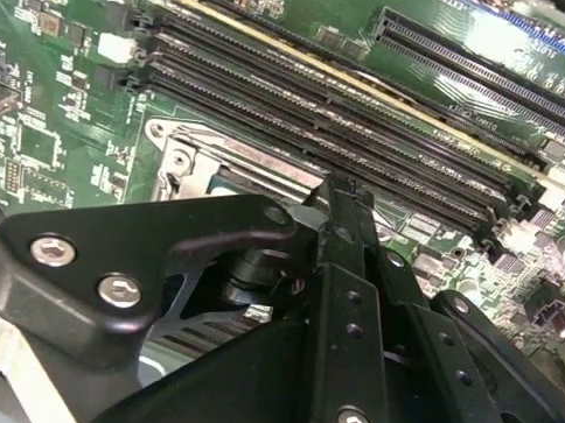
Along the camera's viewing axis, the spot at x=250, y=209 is 10.8 cm out.
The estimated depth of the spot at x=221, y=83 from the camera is 16.1 cm.
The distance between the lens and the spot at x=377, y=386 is 7.0 cm.
